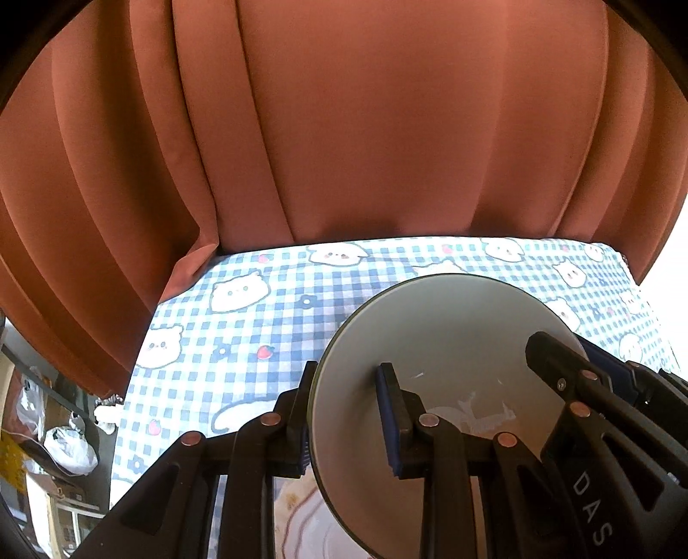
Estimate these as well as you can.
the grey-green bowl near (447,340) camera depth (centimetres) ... 13
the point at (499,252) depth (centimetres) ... 46
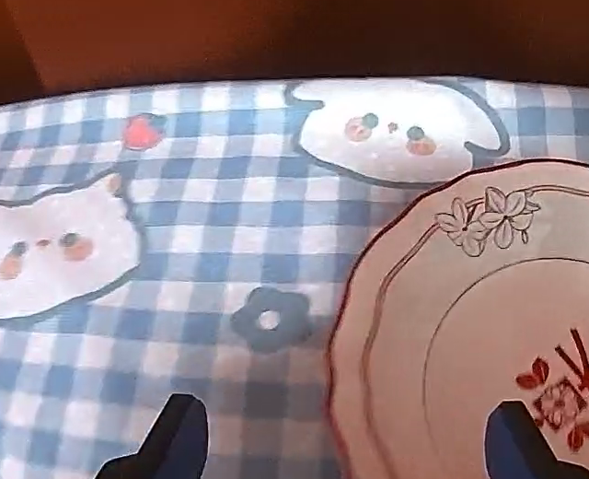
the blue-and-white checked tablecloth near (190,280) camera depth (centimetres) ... 24
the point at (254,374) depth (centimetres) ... 21
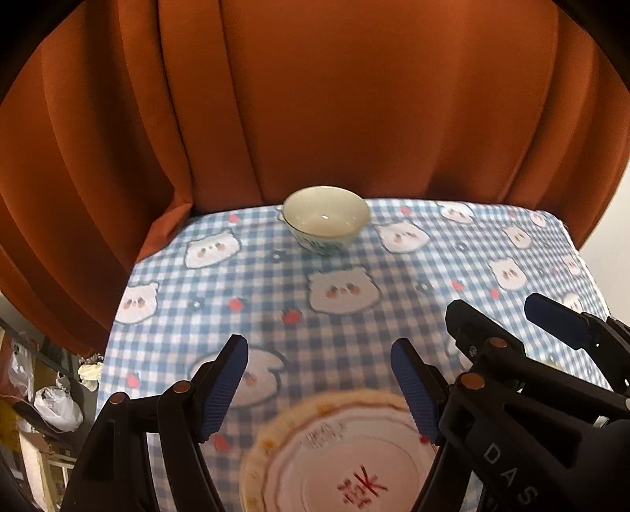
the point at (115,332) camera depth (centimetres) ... 28
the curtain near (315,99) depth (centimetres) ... 30
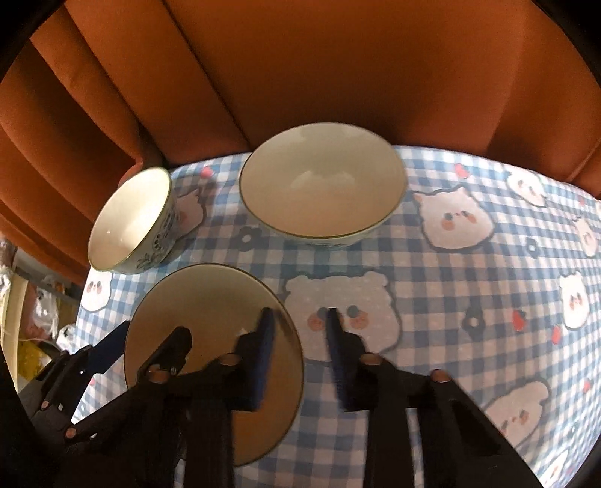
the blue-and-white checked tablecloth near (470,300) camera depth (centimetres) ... 17
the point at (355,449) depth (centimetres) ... 13
